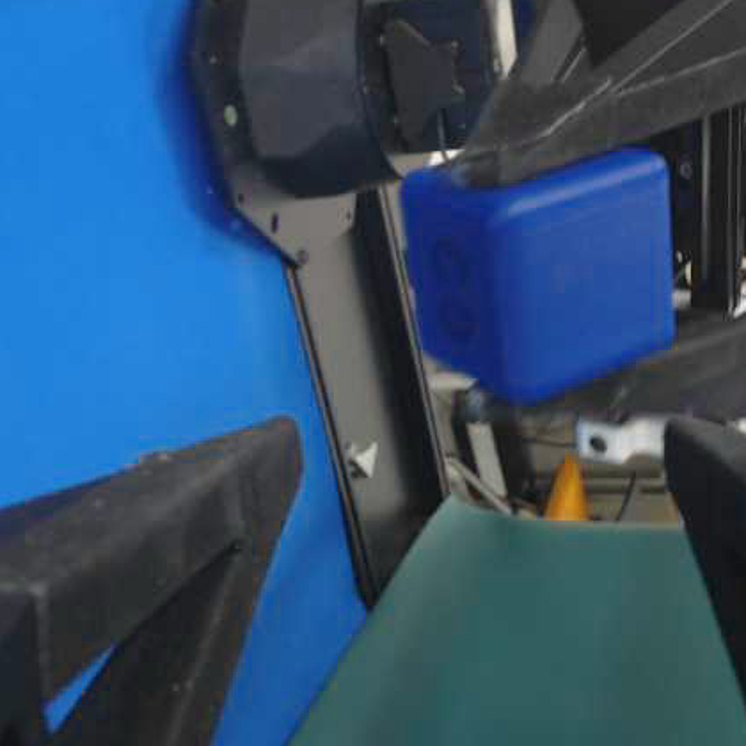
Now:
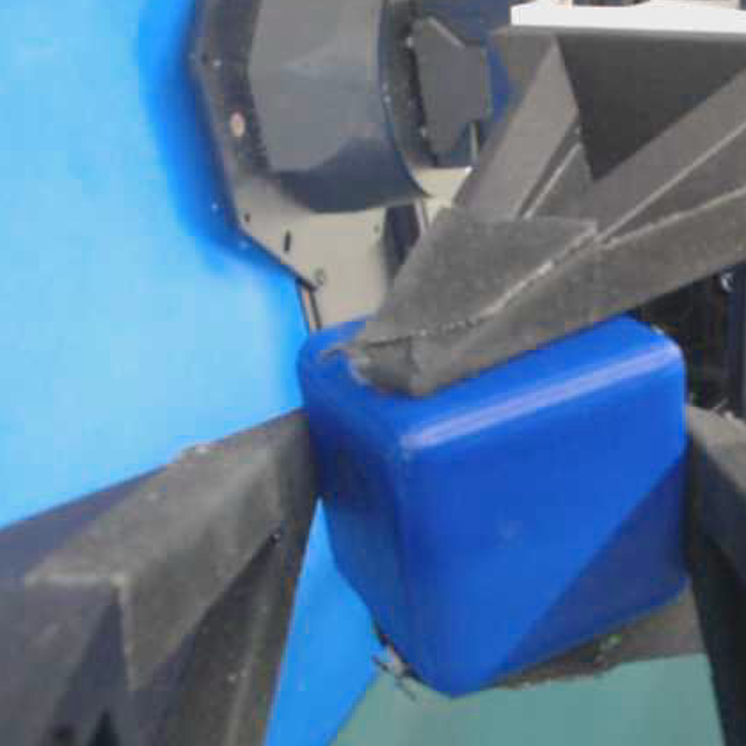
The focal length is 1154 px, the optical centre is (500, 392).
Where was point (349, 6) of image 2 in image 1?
[328, 8]
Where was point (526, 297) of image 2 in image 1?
[572, 130]
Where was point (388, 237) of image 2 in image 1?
[357, 224]
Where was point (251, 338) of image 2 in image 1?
[244, 310]
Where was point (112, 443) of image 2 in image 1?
[132, 397]
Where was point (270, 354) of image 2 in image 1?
[261, 326]
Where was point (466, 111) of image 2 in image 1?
[433, 100]
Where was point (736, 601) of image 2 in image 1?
on the gripper
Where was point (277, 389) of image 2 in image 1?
[268, 359]
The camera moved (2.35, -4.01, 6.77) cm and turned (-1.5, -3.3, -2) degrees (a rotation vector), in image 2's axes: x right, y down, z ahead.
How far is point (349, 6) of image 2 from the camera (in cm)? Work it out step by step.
Same point in image 1: (328, 8)
Lens distortion: small
Corrected for the turn = (328, 8) rotated by (1.5, 3.3, 2) degrees = (408, -28)
Parallax in x = 408 - 349 = 59 px
Pixels from centre = 408 - 500 = -92 px
Depth = (focal length · move right - pixels from centre · move ahead) / parallax = (1154 · 2.35 - (-92) · 6.77) / 59 = (2711.9 - (-622.84)) / 59 = 3334.74 / 59 = 56.5 cm
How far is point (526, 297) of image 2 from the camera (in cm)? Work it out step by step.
Same point in image 1: (572, 130)
Lens distortion: small
Corrected for the turn = (572, 130) rotated by (1.5, 3.3, 2) degrees = (649, 100)
Parallax in y = 100 - 297 = -197 px
Pixels from centre = 100 - 392 = -292 px
Depth = (focal length · move down - pixels from centre · move ahead) / parallax = (1154 · (-4.01) - (-292) · 6.77) / (-197) = (-4627.54 - (-1976.84)) / (-197) = -2650.7 / (-197) = 13.5 cm
